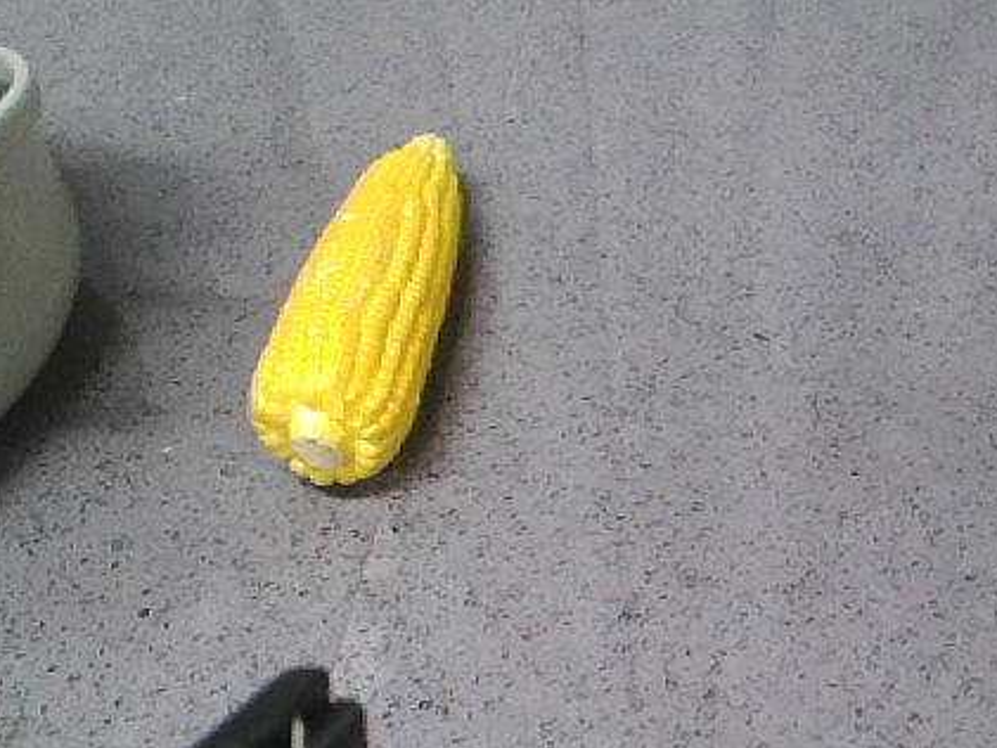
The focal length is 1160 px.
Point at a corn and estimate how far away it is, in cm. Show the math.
Location: (346, 360)
Edges: (298, 276), (437, 336)
Span in the image = √((437 − 298)² + (336 − 276)²) = 151 px
True span ≈ 5.0 cm
Depth = focal length × true span / span in the image = 1160 × 5.0 / 151 = 38.4 cm
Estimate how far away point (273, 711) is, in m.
0.101
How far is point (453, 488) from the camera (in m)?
0.388
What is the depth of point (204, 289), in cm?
46.3
